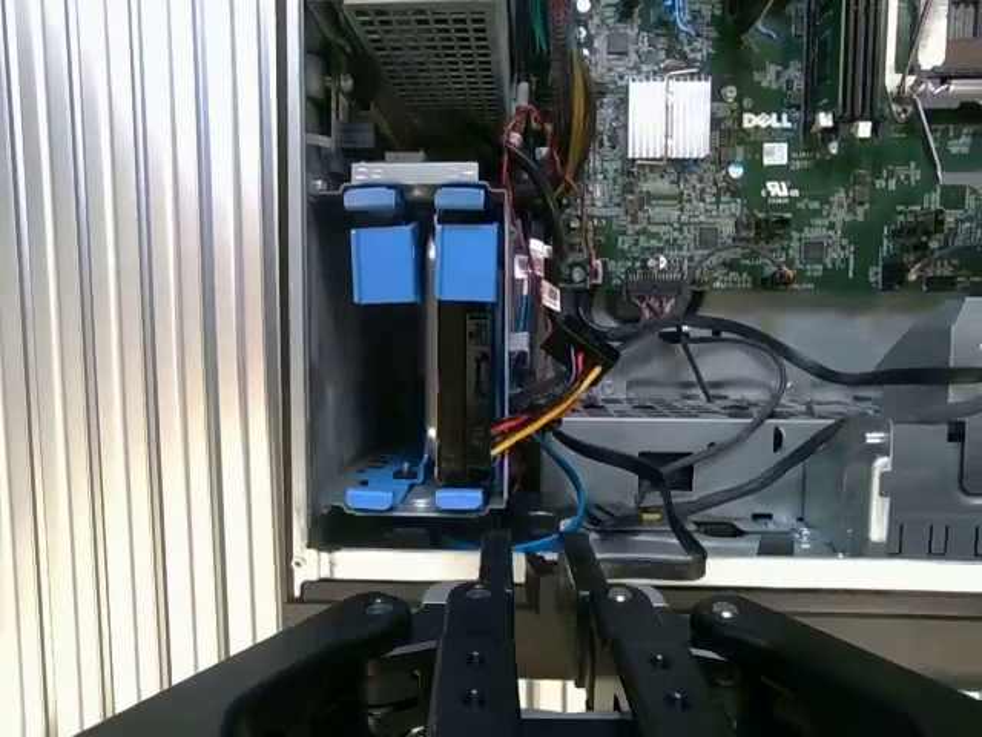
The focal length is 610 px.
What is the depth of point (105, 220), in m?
0.379
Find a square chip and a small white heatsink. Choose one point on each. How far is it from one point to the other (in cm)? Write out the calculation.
Square chip: pixel (813, 249), depth ≈ 33.8 cm
Small white heatsink: pixel (669, 108), depth ≈ 32.9 cm
Offset in the image plane ≈ 11.2 cm
Depth offset = 33.8 - 32.9 = 0.9 cm
Straight-line distance = sqrt(offset in the image plane^2 + depth offset^2) = sqrt(11.2^2 + 0.9^2) = 11.2 cm
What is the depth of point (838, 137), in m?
0.319
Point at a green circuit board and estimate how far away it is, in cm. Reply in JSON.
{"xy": [850, 200], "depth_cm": 33.4}
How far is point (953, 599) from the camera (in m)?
0.196
